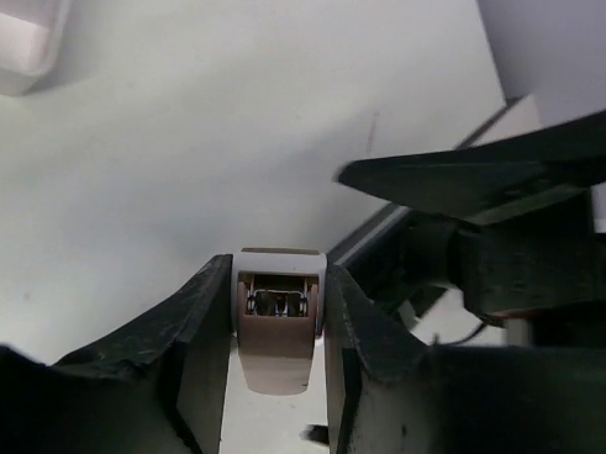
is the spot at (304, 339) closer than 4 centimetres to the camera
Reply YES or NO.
NO.
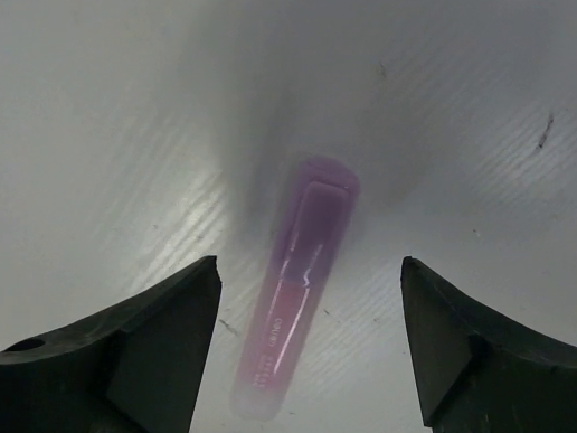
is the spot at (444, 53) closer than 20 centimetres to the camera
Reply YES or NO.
YES.
